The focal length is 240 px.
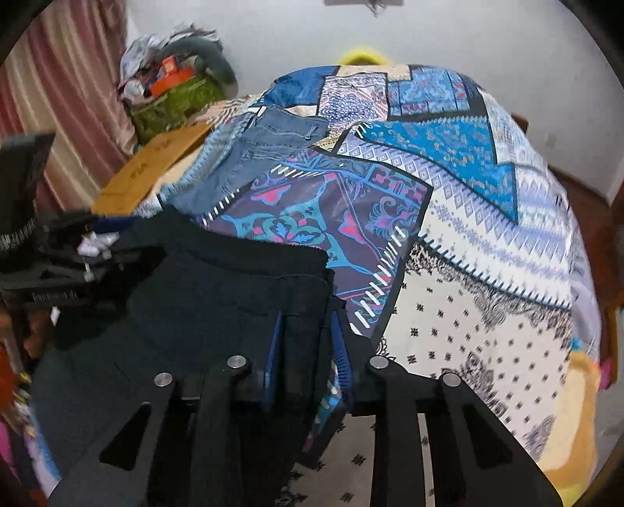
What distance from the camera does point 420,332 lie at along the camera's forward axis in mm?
153

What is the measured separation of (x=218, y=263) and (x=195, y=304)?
3.4 cm

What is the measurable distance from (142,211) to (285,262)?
388 mm

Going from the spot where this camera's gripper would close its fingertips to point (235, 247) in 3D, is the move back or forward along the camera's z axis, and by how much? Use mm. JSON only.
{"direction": "forward", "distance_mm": 38}

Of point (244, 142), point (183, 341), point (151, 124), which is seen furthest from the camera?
point (151, 124)

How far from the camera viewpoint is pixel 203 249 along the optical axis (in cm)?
17.0

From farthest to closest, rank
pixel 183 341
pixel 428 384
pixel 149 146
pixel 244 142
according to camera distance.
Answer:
pixel 149 146, pixel 244 142, pixel 183 341, pixel 428 384

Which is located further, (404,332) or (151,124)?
(151,124)

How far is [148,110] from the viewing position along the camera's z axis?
1.112 metres

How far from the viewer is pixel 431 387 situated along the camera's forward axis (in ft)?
0.215

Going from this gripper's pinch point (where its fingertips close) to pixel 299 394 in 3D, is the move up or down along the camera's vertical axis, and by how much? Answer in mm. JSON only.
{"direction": "down", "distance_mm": 24}

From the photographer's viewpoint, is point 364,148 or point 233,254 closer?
point 233,254

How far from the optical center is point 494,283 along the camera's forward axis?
200mm

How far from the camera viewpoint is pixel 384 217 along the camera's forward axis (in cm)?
22.8

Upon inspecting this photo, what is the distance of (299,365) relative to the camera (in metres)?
0.103

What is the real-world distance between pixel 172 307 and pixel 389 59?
146.0 cm

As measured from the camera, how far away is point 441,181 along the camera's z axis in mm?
238

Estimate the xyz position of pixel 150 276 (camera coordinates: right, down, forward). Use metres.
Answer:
(-0.119, 0.013, 0.158)

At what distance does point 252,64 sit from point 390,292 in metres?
1.664

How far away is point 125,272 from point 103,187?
1626mm

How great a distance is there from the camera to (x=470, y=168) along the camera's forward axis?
0.844 ft

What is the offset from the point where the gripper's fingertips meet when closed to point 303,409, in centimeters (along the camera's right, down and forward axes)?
(-0.2, 3.2, -3.5)

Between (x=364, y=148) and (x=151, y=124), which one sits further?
(x=151, y=124)

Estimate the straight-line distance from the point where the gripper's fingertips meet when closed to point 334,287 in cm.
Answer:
5.3

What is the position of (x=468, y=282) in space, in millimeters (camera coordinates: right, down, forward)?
(165, 24, 202)

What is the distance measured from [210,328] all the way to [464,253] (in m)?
0.247

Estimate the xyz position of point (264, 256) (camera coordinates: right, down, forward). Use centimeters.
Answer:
(-2.7, -0.2, 15.9)
